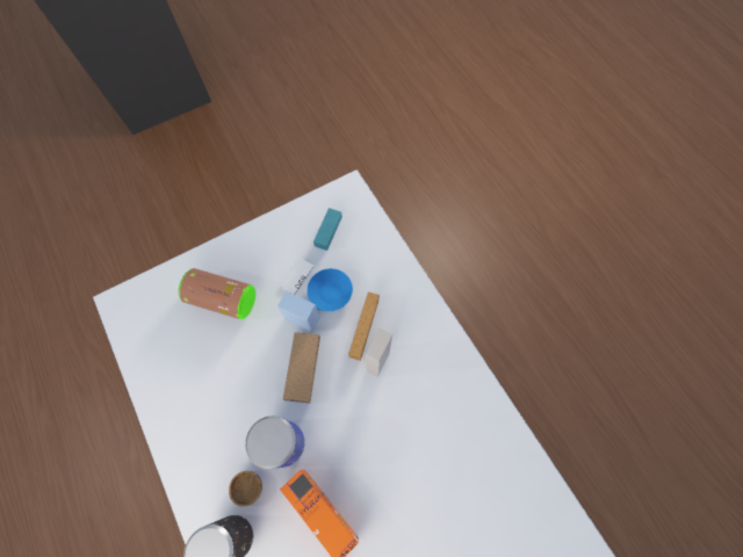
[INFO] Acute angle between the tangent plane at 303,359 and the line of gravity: 90°
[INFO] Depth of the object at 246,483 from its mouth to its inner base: 13 mm
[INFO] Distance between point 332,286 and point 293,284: 75 mm
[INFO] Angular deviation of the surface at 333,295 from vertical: 89°
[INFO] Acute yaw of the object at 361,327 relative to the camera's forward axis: 16°
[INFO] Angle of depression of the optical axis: 69°
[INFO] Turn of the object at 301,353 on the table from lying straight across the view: 84°
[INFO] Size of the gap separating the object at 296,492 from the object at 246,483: 36 mm
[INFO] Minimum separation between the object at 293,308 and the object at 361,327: 74 mm
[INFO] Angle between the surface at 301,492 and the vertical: 90°
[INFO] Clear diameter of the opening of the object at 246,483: 47 mm
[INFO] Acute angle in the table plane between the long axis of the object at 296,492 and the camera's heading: 42°
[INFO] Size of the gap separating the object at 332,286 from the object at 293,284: 17 mm
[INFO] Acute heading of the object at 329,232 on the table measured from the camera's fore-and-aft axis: 20°
